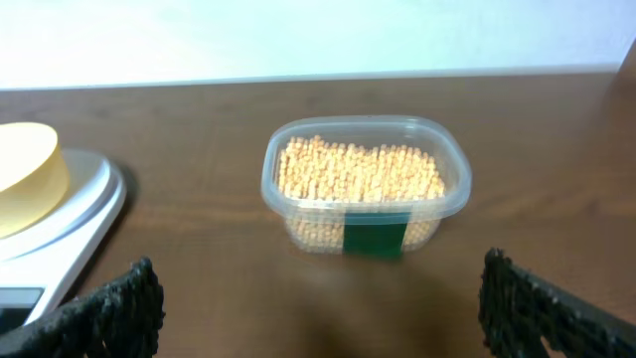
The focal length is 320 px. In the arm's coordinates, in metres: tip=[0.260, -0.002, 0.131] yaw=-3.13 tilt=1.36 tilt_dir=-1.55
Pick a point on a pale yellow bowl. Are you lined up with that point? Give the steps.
Pale yellow bowl: pixel (34, 172)
Where the gripper would land, going straight down: below the image
Error right in the image ≈ -0.218 m
Error up in the image ≈ 0.141 m
Image right, in the arm's axes = (cos(yaw), sin(yaw)) = (cos(-3.13), sin(-3.13)) = (-1.000, -0.012)
Image up, in the arm's axes = (-sin(yaw), cos(yaw)) = (0.012, -1.000)
Move = error right * image right + error up * image up = -0.218 * (-1.000, -0.012) + 0.141 * (0.012, -1.000) = (0.220, -0.138) m
Target = tip + move = (0.260, -0.002) + (0.220, -0.138) = (0.480, -0.140) m
Length of the move = sqrt(0.220^2 + (-0.138)^2) = 0.260 m
Lined up (within 0.02 m)? 0.260 >= 0.02, so no
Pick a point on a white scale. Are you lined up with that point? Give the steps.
White scale: pixel (47, 252)
Where the gripper would land, going straight down: below the image
Error right in the image ≈ -0.225 m
Error up in the image ≈ 0.114 m
Image right, in the arm's axes = (cos(yaw), sin(yaw)) = (cos(-3.13), sin(-3.13)) = (-1.000, -0.012)
Image up, in the arm's axes = (-sin(yaw), cos(yaw)) = (0.012, -1.000)
Move = error right * image right + error up * image up = -0.225 * (-1.000, -0.012) + 0.114 * (0.012, -1.000) = (0.226, -0.111) m
Target = tip + move = (0.260, -0.002) + (0.226, -0.111) = (0.486, -0.113) m
Length of the move = sqrt(0.226^2 + (-0.111)^2) = 0.252 m
Lined up (within 0.02 m)? 0.252 >= 0.02, so no
